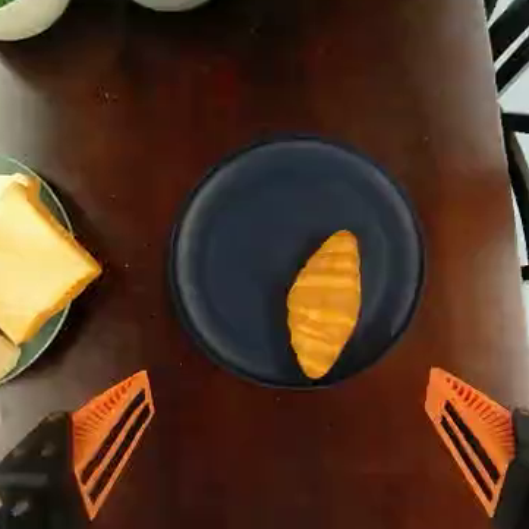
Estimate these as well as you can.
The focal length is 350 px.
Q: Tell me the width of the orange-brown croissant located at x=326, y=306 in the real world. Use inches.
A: The orange-brown croissant located at x=326, y=306: about 2.7in.
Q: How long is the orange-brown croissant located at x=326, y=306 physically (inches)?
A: Around 5.1in long.
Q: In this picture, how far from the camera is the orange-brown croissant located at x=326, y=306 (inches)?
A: 12.6in, roughly.
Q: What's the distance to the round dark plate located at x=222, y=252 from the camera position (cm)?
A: 36.6cm or so.
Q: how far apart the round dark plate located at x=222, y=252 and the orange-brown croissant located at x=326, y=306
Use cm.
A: Approximately 12.7cm.
